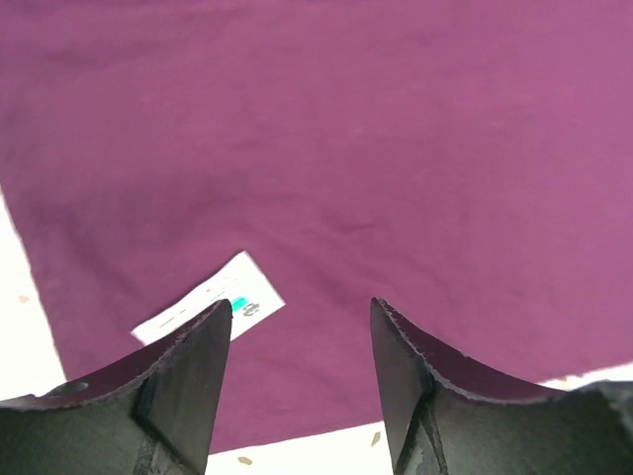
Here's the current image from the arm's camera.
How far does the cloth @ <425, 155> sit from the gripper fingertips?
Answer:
Looks like 0.168 meters.
